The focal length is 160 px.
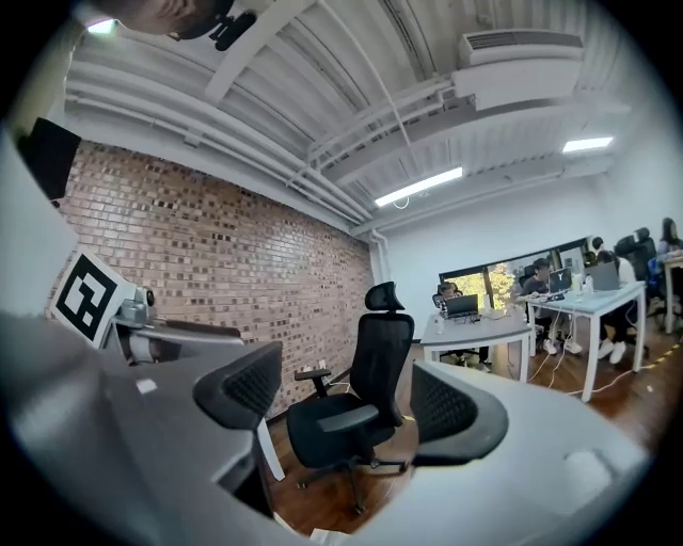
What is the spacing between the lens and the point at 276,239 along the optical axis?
1.681 metres

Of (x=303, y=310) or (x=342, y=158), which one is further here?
(x=342, y=158)

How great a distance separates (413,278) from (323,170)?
8.395 feet

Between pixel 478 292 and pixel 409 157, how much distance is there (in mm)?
2733

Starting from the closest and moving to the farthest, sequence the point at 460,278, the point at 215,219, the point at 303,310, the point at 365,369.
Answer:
the point at 365,369 → the point at 215,219 → the point at 303,310 → the point at 460,278

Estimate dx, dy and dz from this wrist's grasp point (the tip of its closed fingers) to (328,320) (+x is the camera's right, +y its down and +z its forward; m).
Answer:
(-0.187, 0.655, 1.959)

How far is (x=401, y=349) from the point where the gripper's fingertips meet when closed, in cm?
75.4

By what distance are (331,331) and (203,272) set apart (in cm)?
162.1

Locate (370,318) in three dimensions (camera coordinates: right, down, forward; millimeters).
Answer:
(189, 347, 1051)

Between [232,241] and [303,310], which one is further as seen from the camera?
[303,310]

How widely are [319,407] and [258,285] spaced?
3.665 ft

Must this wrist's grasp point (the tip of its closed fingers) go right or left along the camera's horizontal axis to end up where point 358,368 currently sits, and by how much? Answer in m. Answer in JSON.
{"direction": "right", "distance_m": 0.105}

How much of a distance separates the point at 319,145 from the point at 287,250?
48.93 inches

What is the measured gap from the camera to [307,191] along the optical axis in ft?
6.817

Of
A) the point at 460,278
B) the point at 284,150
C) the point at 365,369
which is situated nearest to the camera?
the point at 365,369

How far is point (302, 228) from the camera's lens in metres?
2.051

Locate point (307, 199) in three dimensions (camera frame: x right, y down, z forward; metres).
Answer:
(-0.514, -0.987, 2.244)

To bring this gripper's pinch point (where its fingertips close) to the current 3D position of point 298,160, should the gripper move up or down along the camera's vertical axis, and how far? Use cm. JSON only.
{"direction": "up", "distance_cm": 112.4}

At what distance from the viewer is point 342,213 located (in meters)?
2.561

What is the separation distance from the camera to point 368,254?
3669mm

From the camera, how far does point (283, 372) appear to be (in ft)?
4.450

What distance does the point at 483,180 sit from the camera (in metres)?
2.021

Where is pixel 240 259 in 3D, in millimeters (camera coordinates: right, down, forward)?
(-910, -65, 1297)

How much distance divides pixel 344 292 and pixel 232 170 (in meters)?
2.173

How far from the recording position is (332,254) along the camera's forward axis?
2.481 metres

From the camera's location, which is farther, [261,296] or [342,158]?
[342,158]

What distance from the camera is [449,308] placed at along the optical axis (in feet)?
5.127
